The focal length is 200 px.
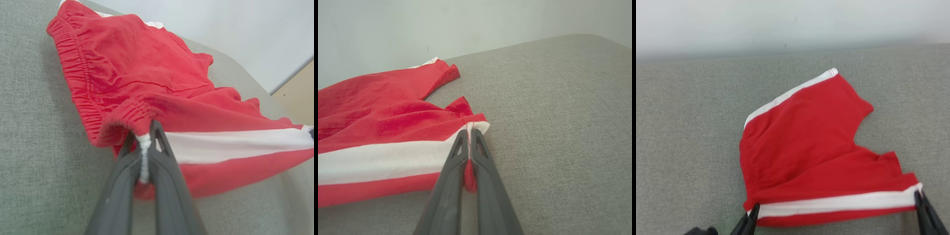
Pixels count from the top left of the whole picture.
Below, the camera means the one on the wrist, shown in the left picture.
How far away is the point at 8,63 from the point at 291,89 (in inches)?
52.72

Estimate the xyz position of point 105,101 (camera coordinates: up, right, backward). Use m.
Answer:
(0.013, -0.042, -0.159)

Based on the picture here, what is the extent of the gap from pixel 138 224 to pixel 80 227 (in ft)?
0.14

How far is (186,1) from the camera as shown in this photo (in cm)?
63.0

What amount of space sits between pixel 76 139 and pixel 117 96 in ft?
0.16

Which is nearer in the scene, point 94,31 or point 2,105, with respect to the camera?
point 2,105

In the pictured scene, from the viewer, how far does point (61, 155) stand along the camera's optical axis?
13.3 cm

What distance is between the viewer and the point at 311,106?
1072 mm

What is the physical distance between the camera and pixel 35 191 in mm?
112

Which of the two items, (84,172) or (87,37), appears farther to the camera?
(87,37)

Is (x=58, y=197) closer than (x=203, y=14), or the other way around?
(x=58, y=197)

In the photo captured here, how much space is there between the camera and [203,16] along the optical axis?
2.281 feet

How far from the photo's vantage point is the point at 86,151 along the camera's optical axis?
14.6 cm

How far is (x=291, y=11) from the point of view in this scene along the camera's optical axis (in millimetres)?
839

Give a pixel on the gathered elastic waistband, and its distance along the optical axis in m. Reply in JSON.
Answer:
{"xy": [76, 75], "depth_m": 0.156}

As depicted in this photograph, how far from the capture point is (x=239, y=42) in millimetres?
862

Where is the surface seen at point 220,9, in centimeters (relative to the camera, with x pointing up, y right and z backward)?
(37.7, 22.3, -70.5)

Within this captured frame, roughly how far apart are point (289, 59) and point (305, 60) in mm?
104
